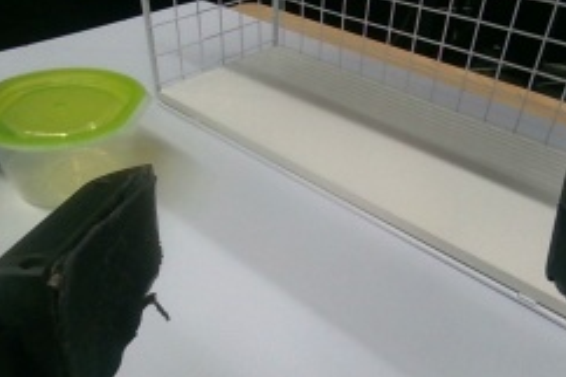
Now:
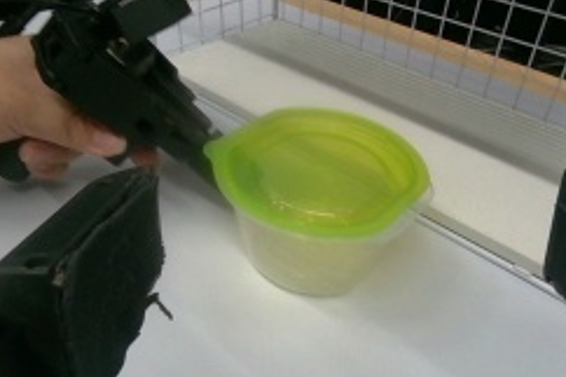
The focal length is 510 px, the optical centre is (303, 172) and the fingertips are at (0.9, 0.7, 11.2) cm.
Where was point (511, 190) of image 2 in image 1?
[512, 215]
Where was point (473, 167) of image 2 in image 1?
[474, 192]
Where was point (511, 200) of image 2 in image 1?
[512, 225]
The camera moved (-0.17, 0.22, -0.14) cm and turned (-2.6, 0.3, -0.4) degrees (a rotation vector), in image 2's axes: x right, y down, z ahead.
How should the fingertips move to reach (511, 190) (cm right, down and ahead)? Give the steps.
Same point in image 1: (512, 215)
Lens distortion: small
With the camera's turn undone = (512, 215) rotated by (2.6, -0.3, 0.4) degrees = (508, 193)
Parallax in x = 508 − 511 = -3 px, too small to triangulate
Depth ≈ 32.6 cm
Right of the camera = (x − centre x) × depth ÷ focal length = (511 − 303) × 32.6 ÷ 510 = 13.3 cm
Down from the camera = (y − centre y) × depth ÷ focal length = (190 − 172) × 32.6 ÷ 510 = 1.2 cm
From the fingertips = (right, down, depth) − fingertips = (13.3, 1.2, 32.6) − (0.9, 0.7, 11.2) = (12.4, 0.5, 21.4) cm
Between the fingers? no
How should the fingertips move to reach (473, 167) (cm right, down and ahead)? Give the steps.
Same point in image 1: (474, 192)
Lens distortion: small
With the camera's turn undone = (474, 192) rotated by (2.6, -0.3, 0.4) degrees = (471, 170)
Parallax in y = 170 − 167 = 3 px, too small to triangulate
Depth ≈ 34.4 cm
Right of the camera = (x − centre x) × depth ÷ focal length = (473 − 303) × 34.4 ÷ 510 = 11.5 cm
Down from the camera = (y − centre y) × depth ÷ focal length = (167 − 172) × 34.4 ÷ 510 = -0.3 cm
From the fingertips = (right, down, depth) − fingertips = (11.5, -0.3, 34.4) − (0.9, 0.7, 11.2) = (10.6, -1.0, 23.2) cm
Between the fingers? no
